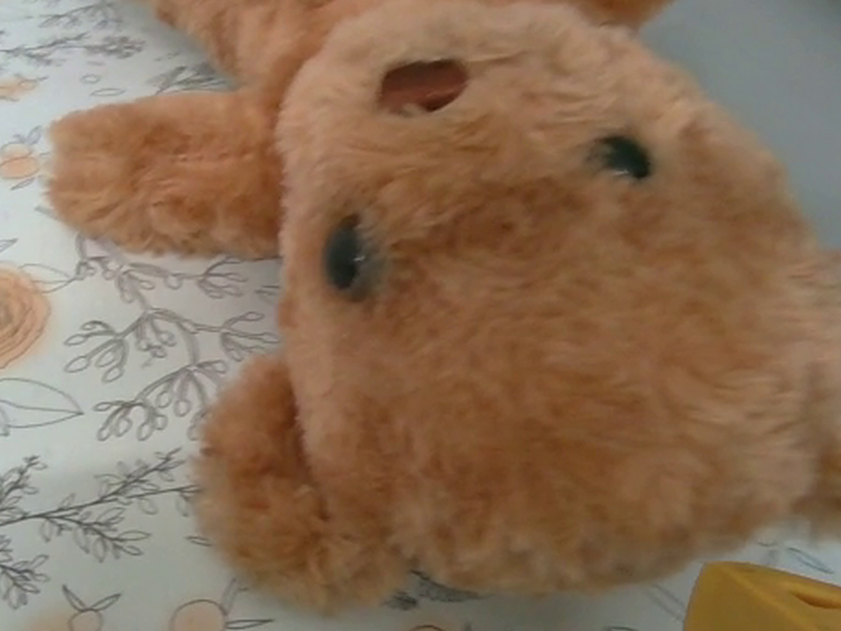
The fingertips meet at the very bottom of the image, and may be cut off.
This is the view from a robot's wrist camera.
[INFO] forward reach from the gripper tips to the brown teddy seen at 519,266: 1.5 in
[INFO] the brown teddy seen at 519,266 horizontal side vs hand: right
